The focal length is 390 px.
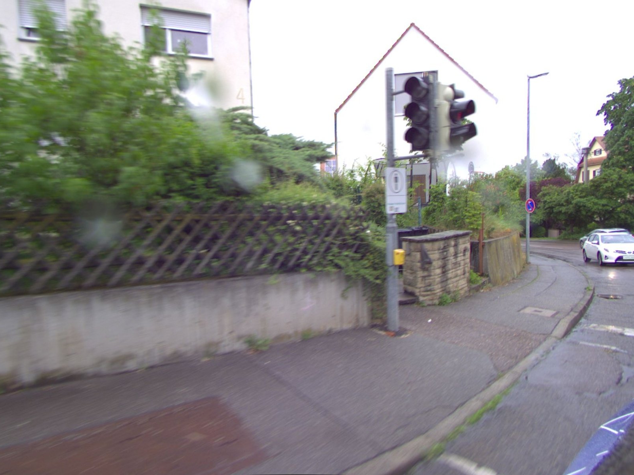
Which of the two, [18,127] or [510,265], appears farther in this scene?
[510,265]

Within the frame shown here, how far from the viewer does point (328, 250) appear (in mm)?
5099

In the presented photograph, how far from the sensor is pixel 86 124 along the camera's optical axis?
3.53 m

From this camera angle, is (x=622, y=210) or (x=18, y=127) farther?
(x=622, y=210)

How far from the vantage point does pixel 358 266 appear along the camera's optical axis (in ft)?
17.6

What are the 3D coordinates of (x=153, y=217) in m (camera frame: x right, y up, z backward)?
(-1.90, 0.23, -4.47)

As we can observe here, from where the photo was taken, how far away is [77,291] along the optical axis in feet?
11.3

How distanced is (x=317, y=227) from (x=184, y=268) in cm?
177

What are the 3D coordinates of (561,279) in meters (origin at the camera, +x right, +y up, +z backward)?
(7.32, -1.22, -12.24)

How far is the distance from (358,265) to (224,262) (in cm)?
184

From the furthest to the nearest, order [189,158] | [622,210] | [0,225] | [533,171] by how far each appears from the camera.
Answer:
[533,171], [622,210], [189,158], [0,225]

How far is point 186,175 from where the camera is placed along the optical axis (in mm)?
4533

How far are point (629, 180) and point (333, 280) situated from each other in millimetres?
40612

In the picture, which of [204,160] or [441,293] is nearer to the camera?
[204,160]

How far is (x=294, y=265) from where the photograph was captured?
15.6ft

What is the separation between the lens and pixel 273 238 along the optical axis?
4.71 meters

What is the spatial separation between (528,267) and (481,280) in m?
7.71

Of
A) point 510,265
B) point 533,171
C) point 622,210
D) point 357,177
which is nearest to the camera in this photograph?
point 510,265

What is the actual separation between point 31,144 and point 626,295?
1254cm

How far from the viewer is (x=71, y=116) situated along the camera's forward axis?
3.29 m

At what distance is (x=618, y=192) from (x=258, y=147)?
40.0 metres

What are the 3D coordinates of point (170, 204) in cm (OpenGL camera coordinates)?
(-158, 35, -417)

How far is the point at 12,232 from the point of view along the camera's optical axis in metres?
2.99
